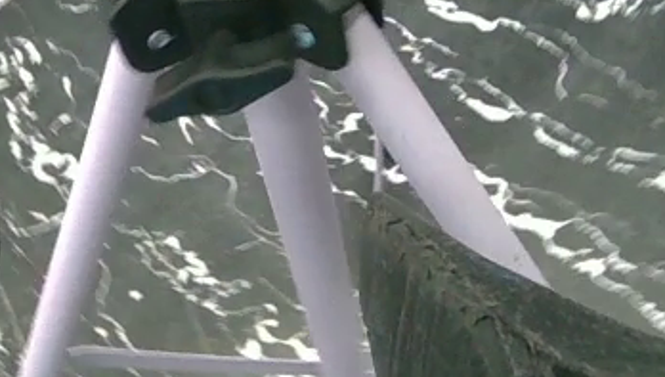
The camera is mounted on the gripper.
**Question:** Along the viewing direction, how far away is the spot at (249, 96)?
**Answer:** 167 millimeters

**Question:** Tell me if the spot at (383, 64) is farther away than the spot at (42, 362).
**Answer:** Nope

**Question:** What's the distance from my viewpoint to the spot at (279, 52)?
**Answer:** 166 millimeters

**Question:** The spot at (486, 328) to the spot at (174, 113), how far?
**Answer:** 90 millimeters

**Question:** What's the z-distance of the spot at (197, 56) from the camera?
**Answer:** 164 millimeters

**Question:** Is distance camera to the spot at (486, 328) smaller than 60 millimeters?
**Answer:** Nope

